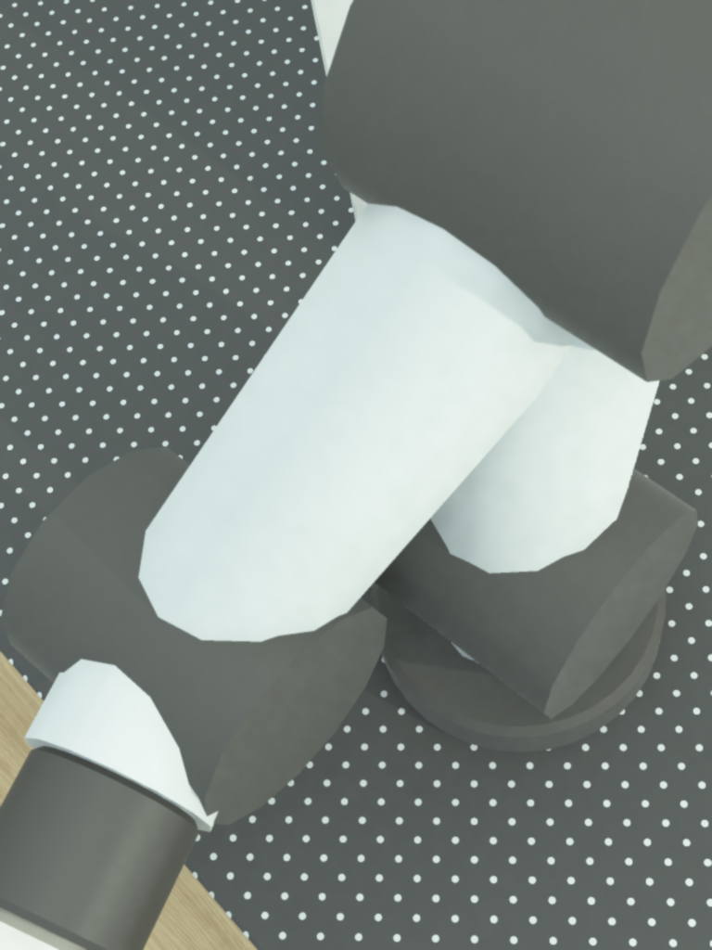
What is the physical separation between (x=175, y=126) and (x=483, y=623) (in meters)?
0.438

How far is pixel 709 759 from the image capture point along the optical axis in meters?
0.664

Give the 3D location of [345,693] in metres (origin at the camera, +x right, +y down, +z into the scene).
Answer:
(-0.005, 0.093, 0.593)

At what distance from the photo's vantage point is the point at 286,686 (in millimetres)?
530

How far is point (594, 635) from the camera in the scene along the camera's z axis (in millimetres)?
570

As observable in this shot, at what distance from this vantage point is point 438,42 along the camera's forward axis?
38.0 cm

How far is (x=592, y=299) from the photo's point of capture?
0.381m

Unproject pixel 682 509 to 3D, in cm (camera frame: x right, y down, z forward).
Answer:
(13.5, 1.4, 57.8)

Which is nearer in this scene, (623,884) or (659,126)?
(659,126)

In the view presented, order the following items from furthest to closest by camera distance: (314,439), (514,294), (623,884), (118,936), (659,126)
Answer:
(623,884)
(118,936)
(314,439)
(514,294)
(659,126)

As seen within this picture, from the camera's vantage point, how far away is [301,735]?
0.579 m

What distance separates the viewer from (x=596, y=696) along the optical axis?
0.648 metres

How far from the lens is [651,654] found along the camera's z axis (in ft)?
2.153

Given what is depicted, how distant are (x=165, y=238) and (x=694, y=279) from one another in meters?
0.505

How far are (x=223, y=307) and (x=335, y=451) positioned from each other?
0.365 meters

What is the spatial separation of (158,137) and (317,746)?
43.1 centimetres

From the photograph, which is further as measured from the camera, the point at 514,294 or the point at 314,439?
the point at 314,439

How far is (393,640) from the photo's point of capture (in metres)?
0.671

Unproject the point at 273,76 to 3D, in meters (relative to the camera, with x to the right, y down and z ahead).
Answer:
(-0.051, -0.250, 0.878)

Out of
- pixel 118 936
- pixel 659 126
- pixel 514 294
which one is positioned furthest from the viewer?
pixel 118 936

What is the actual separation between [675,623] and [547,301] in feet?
1.100

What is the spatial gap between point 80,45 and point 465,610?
0.522 meters
